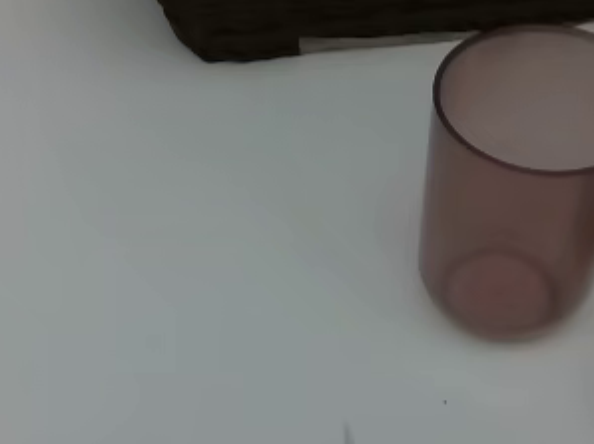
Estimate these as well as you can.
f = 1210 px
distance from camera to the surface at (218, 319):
0.437 metres
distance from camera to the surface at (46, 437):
0.405 metres
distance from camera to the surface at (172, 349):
0.428 metres
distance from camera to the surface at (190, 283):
0.447 metres
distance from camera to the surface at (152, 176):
0.479 metres
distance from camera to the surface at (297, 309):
0.440 metres
